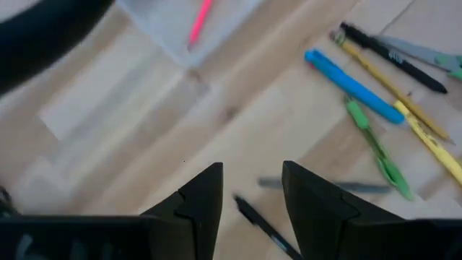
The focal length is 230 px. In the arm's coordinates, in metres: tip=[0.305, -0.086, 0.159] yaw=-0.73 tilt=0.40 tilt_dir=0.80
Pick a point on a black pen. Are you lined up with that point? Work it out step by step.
Black pen: pixel (261, 222)
Where the gripper would land: (239, 155)
Error right in the picture ~ 0.025 m
Error up in the picture ~ -0.079 m
Picture right, in the arm's axes = (cos(yaw), sin(yaw)) = (cos(-0.73), sin(-0.73)) = (0.745, -0.667)
Picture up, in the arm's axes = (-sin(yaw), cos(yaw)) = (0.667, 0.745)
Move = error right * picture right + error up * picture up = 0.025 * (0.745, -0.667) + (-0.079) * (0.667, 0.745) = (-0.034, -0.076) m
New position = tip + move = (0.305, -0.086) + (-0.034, -0.076) = (0.271, -0.162) m
Distance to move = sqrt((-0.034)**2 + (-0.076)**2) = 0.083 m
Lined up (within 0.02 m)? 0.083 >= 0.02, so no
